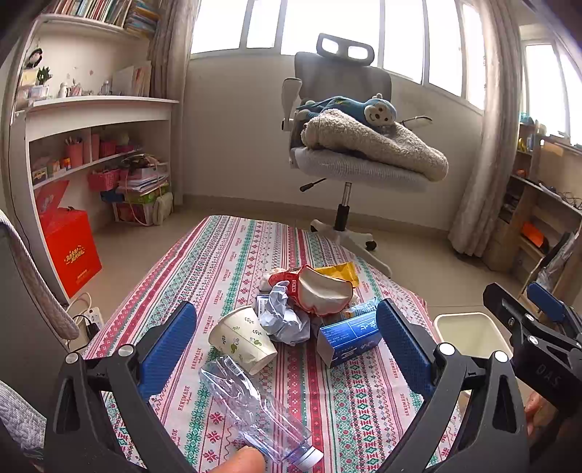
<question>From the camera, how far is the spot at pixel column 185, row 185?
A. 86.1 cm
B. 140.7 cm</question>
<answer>B</answer>
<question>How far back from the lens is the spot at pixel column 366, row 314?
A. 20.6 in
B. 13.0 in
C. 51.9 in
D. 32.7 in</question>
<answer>B</answer>
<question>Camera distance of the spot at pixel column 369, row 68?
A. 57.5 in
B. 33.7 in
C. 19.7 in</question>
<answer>B</answer>
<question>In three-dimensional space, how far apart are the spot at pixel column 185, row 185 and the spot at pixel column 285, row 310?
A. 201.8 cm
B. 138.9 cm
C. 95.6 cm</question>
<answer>B</answer>
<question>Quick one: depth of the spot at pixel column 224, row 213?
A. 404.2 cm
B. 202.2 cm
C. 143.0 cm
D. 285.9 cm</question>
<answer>C</answer>
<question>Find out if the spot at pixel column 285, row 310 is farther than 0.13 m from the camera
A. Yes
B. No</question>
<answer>A</answer>
